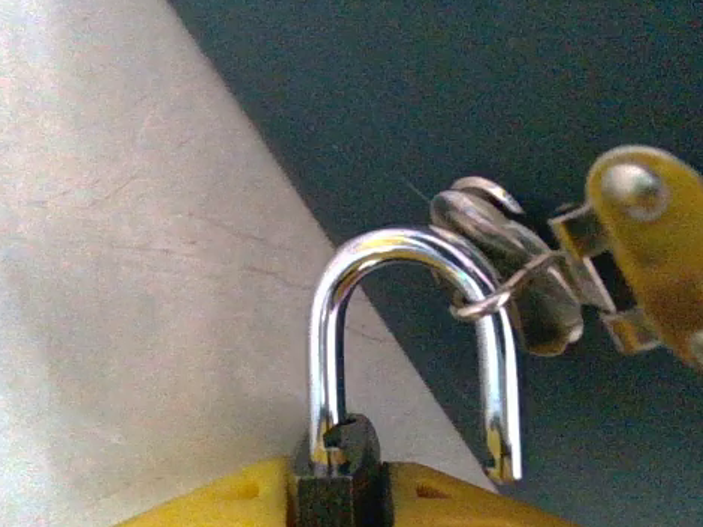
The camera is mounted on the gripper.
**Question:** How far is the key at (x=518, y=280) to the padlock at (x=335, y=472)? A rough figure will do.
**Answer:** 0.03 m

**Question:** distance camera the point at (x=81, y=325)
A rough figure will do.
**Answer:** 0.08 m

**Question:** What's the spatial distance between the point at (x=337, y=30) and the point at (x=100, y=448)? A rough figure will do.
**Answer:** 0.07 m

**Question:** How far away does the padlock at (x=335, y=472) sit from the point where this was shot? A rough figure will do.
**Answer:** 0.07 m

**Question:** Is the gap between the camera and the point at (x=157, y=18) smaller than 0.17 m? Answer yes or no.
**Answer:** yes

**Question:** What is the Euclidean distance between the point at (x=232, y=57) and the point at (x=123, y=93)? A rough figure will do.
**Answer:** 0.02 m

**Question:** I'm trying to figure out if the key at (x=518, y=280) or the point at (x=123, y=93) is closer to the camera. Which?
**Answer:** the key at (x=518, y=280)

